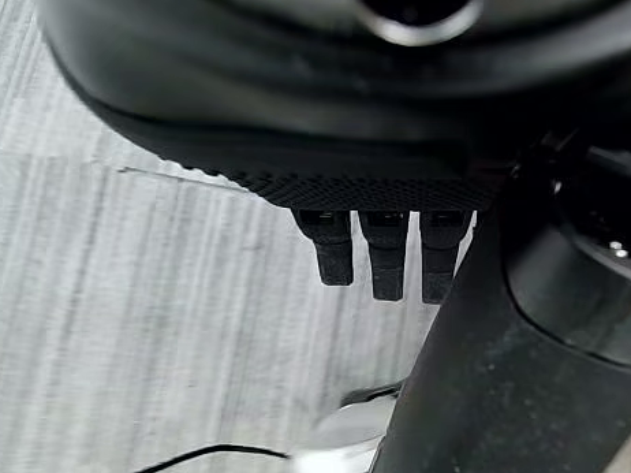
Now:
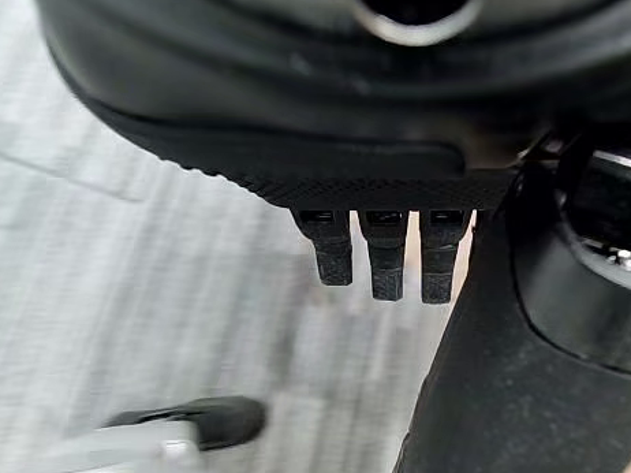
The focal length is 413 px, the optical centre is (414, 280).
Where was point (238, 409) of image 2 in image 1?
hidden
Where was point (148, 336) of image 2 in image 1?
[358, 326]
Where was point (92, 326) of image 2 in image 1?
[317, 320]
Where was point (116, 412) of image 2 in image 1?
[343, 390]
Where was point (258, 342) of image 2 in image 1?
hidden
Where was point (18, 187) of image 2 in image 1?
[252, 213]
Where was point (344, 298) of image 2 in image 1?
hidden
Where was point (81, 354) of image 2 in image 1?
[312, 344]
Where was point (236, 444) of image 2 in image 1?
hidden
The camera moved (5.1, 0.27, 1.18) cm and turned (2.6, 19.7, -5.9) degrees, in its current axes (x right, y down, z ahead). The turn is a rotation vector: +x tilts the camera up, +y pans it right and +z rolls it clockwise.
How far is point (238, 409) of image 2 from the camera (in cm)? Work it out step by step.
Same point in image 1: hidden, so can't triangulate
Estimated depth ≈ 55.1 cm
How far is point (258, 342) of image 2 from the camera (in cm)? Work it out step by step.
Same point in image 1: hidden, so can't triangulate
Estimated depth ≈ 61.2 cm
